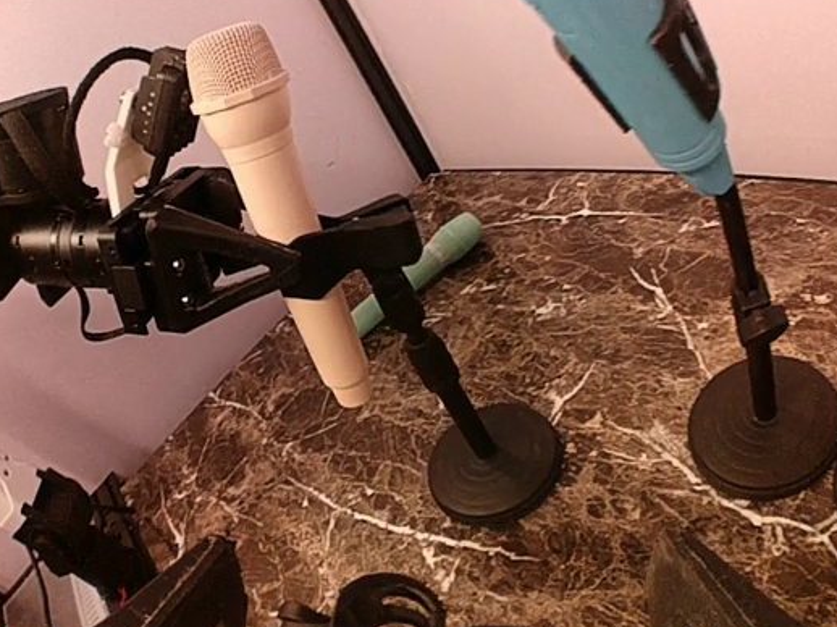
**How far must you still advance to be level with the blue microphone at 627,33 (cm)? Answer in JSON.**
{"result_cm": 8}

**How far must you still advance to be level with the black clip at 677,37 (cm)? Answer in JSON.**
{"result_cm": 9}

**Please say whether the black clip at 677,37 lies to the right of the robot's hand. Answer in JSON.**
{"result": true}

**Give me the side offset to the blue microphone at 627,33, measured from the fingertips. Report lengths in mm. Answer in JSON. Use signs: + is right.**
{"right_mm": 47}

